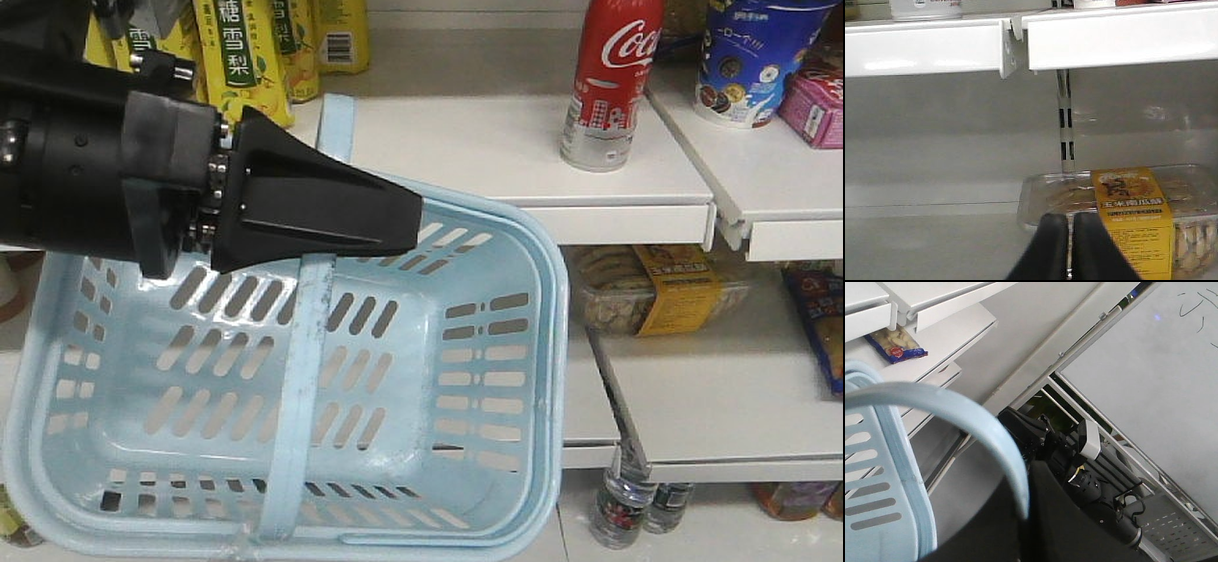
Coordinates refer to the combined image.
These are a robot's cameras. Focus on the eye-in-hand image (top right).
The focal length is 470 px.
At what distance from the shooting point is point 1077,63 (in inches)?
10.53

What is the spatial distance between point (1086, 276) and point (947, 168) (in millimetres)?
648

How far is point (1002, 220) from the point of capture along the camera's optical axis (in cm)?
69.9

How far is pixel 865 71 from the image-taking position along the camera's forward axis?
1.032 feet

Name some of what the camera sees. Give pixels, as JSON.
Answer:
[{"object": "clear snack tray", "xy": [1130, 221]}]

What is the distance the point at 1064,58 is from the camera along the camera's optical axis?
0.881ft

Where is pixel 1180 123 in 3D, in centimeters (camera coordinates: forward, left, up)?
(64.4, -20.6, 2.3)

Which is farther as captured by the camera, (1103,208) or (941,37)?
(1103,208)

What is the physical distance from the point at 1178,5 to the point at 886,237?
55.7 cm

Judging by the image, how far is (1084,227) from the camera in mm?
106

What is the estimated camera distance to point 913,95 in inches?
27.39

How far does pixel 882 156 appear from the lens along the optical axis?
0.731 metres

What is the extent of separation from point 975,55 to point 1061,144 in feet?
1.289

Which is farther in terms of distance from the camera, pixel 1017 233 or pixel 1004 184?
pixel 1004 184

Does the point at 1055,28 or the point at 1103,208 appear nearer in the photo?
the point at 1055,28

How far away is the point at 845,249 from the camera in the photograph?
67.5 cm

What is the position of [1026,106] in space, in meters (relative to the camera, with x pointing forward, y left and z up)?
(0.673, 0.006, 0.048)

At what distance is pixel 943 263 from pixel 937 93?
0.236 metres
